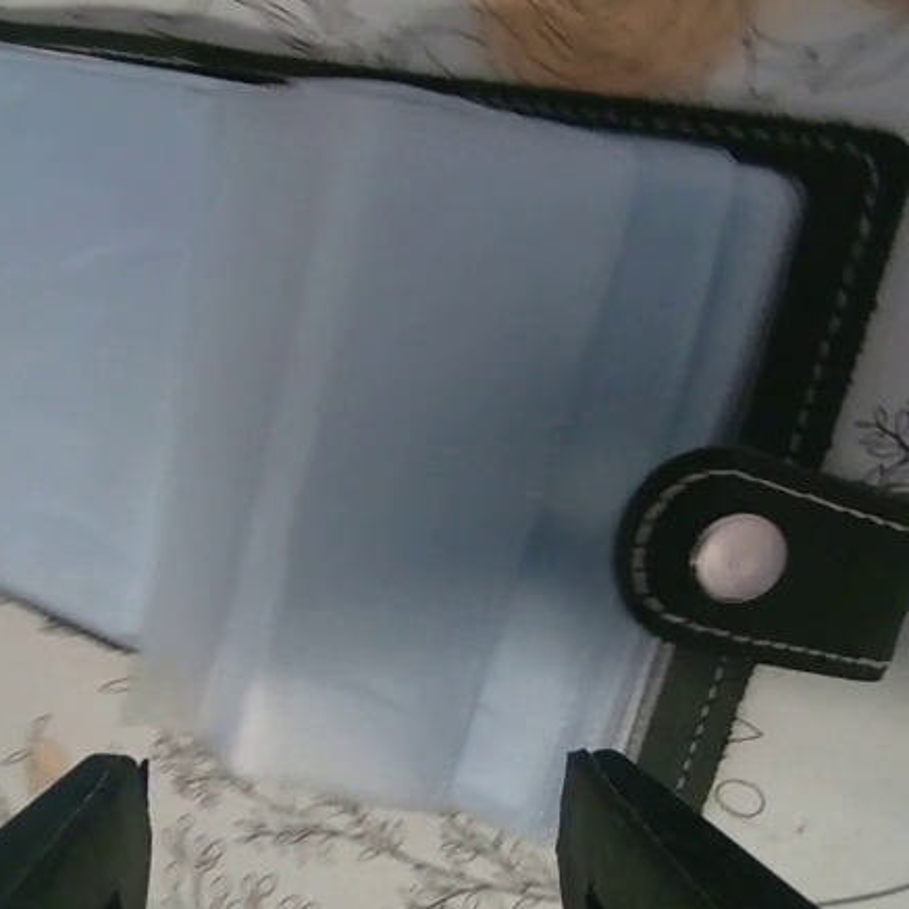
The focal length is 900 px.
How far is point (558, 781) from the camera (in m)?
0.132
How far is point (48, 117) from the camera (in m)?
0.152
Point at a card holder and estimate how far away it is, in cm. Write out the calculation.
Pixel: (261, 448)
Endpoints: (381, 797), (474, 81)
Apparent size = √((474 − 381)² + (797 − 81)²) = 722 px
Physical size ≈ 10.5 cm
Depth = focal length × physical size / apparent size = 900 × 10.5 / 722 = 13.1 cm
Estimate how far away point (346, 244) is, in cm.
12.0
